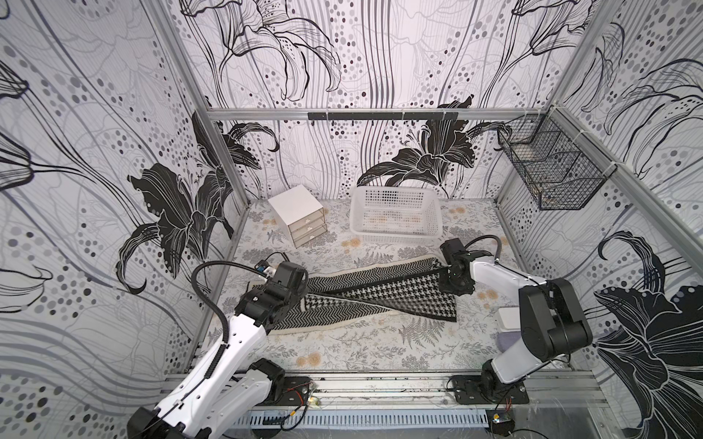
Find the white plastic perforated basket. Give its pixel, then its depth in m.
(380, 215), 1.168 m
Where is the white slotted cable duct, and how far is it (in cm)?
(462, 417), 71.3 cm
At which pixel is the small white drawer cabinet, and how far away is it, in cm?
(303, 218), 99.7 cm
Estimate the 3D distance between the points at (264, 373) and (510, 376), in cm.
57.3
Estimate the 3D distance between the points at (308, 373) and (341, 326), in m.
0.163
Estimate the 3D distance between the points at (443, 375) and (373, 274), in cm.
38.3
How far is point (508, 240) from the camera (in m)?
1.111
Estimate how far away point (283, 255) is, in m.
0.648
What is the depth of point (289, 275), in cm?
58.1
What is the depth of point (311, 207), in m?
1.021
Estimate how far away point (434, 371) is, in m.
0.801
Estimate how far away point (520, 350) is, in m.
0.550
